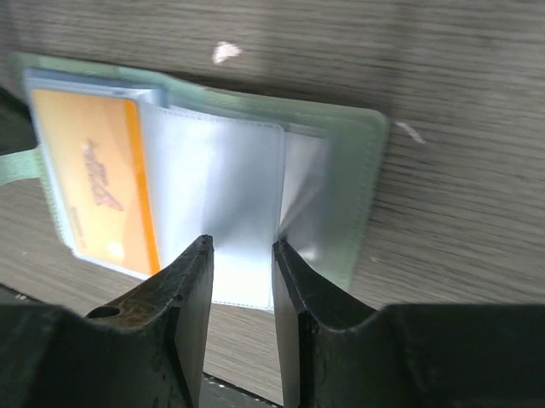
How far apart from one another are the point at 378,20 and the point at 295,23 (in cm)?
2.4

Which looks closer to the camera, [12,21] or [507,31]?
[507,31]

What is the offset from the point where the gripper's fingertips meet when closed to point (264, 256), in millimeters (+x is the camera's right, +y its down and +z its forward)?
(9, 5, 6)

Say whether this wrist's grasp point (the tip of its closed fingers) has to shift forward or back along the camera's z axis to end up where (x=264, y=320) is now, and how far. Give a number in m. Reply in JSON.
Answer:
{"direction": "forward", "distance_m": 0.035}

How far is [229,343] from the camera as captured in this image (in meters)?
0.204

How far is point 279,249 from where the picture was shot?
128mm

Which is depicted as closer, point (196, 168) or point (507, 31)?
point (507, 31)

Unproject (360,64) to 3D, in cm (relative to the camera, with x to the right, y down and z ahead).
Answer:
(2.6, -4.1, 11.1)

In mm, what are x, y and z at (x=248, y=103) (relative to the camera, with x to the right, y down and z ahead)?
(-9, -35, 126)

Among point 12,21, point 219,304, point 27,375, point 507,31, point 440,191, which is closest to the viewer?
point 27,375

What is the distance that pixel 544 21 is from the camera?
3.65 inches

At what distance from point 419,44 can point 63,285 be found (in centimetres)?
24.5

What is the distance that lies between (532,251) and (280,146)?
0.088 meters

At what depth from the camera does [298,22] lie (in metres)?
0.111

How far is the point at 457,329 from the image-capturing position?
34 mm

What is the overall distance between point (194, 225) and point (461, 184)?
3.94 inches

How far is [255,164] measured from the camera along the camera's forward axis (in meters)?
0.134

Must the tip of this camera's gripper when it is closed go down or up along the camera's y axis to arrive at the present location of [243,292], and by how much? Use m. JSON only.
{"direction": "down", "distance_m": 0.023}

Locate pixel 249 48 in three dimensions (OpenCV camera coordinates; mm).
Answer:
(-8, -51, 119)

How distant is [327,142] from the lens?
12.4cm

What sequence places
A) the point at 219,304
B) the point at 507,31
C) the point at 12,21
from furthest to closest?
the point at 219,304 → the point at 12,21 → the point at 507,31

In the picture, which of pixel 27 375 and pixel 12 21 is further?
pixel 12 21

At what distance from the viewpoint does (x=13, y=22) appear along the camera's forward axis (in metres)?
0.145

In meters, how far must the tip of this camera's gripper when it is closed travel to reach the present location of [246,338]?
0.072

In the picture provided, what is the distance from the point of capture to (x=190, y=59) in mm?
128

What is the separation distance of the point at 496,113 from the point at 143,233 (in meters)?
0.139

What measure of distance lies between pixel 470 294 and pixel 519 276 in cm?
1.7
